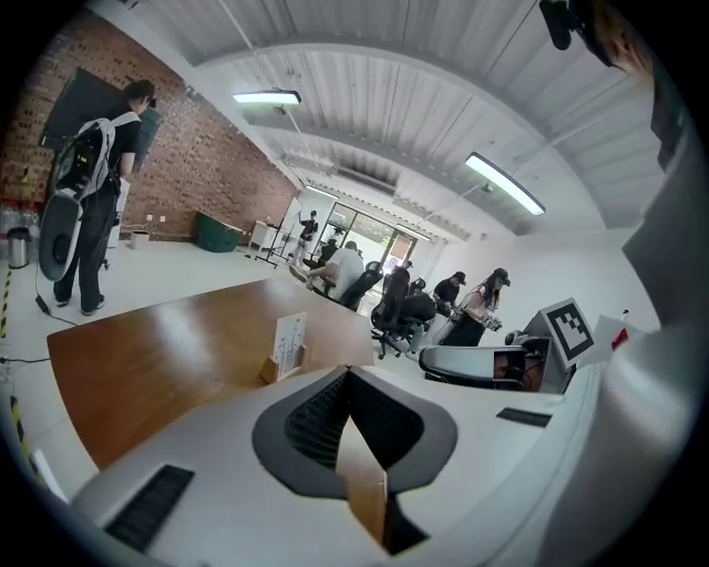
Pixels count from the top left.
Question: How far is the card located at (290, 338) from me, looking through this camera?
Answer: Around 0.34 m.

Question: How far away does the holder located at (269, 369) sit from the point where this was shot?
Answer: Around 0.30 m.

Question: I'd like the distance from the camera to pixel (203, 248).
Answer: Around 2.63 m.

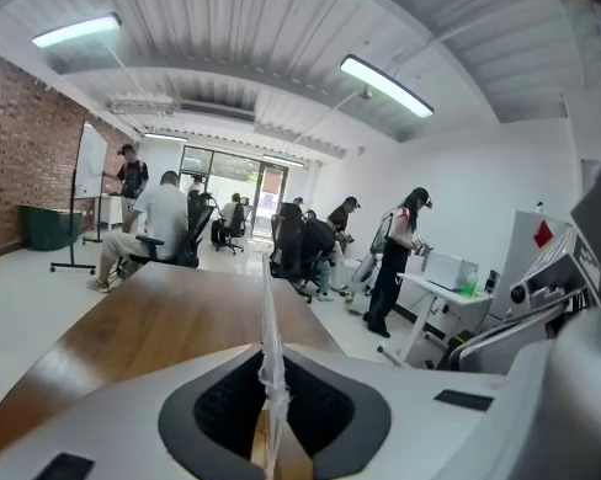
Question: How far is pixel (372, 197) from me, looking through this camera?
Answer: Around 4.12 m.

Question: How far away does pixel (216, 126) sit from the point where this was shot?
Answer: Around 3.54 m.

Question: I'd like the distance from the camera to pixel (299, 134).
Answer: Around 4.56 m.

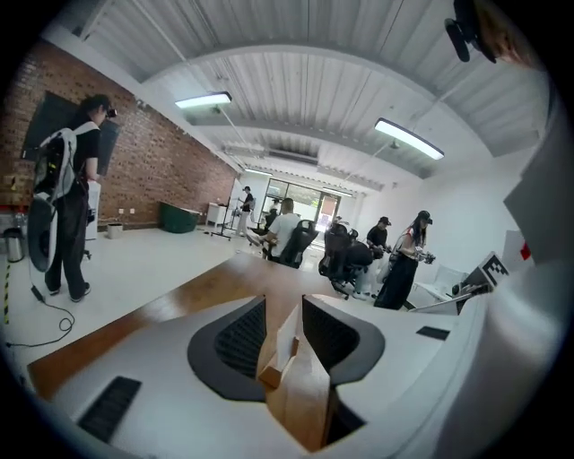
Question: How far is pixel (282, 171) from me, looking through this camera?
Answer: Around 4.87 m.

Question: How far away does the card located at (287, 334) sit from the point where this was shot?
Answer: Around 0.20 m.

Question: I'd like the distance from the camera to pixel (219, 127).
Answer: Around 3.11 m.

